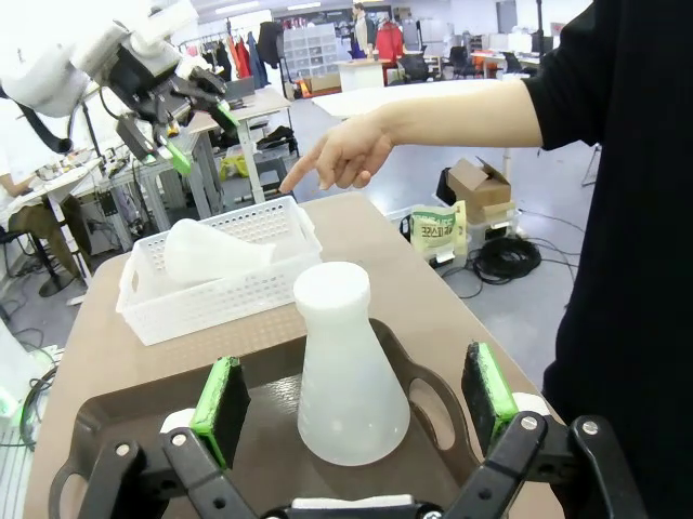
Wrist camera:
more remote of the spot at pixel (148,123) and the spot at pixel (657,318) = spot at pixel (148,123)
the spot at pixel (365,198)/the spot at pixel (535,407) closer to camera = spot at pixel (535,407)
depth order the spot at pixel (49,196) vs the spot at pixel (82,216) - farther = spot at pixel (82,216)
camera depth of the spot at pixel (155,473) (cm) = 8.6
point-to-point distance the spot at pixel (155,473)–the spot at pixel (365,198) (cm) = 72.5
